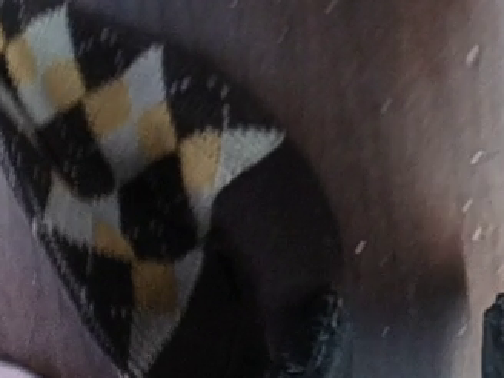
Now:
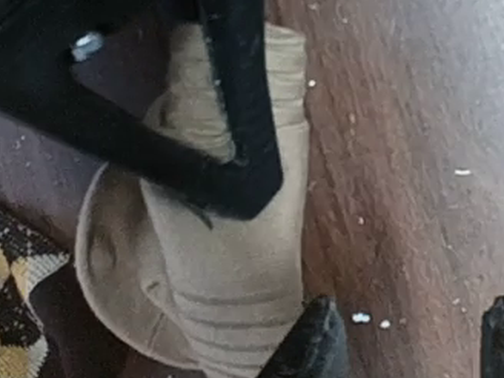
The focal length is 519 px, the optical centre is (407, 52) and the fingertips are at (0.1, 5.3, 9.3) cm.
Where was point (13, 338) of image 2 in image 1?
[149, 249]
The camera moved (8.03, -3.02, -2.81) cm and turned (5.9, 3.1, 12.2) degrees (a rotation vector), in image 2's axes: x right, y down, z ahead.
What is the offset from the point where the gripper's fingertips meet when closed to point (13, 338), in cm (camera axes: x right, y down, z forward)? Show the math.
In image 1: (149, 249)
Lens distortion: too large to triangulate
Estimated depth ≈ 12.0 cm
Right of the camera ≈ -13.1 cm
Down from the camera ≈ 9.5 cm
Offset = (right, down, depth) − fingertips = (-13.1, 9.5, 12.0) − (0.1, 5.3, 9.3) = (-13.2, 4.2, 2.7) cm
Would the fingertips close on that exact spot? no
